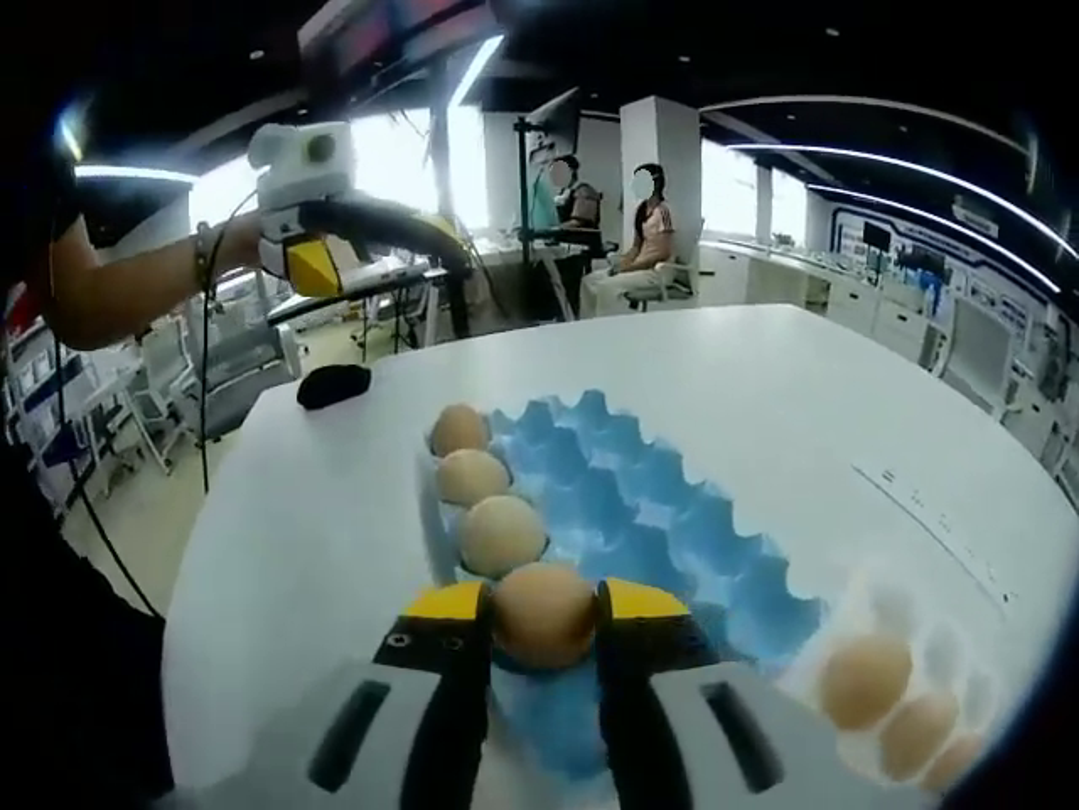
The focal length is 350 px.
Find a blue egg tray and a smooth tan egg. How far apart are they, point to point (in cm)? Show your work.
Blue egg tray: at (619, 507), depth ≈ 17.7 cm
Smooth tan egg: at (459, 429), depth ≈ 22.5 cm
Offset in the image plane ≈ 10.2 cm
Depth offset = 22.5 - 17.7 = 4.8 cm
Total distance = √(offset in the image plane² + depth offset²) = √(10.2² + 4.8²) = 11.3 cm
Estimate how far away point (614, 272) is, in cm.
195.4
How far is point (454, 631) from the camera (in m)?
0.07
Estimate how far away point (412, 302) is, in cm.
187.2
